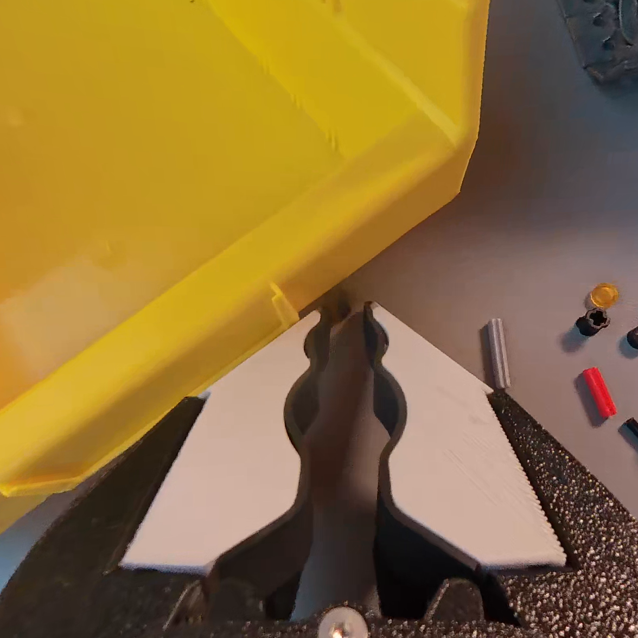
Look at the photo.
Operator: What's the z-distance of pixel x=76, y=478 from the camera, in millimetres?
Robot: 122 millimetres
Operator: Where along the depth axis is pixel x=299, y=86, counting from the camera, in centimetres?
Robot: 17.5 centimetres
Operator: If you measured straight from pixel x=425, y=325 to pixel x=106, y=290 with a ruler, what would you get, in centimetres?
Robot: 11.8 centimetres
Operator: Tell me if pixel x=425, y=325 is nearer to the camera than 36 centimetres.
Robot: yep
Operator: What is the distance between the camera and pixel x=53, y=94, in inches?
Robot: 8.1 inches
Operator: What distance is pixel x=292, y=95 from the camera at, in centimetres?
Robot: 18.5 centimetres
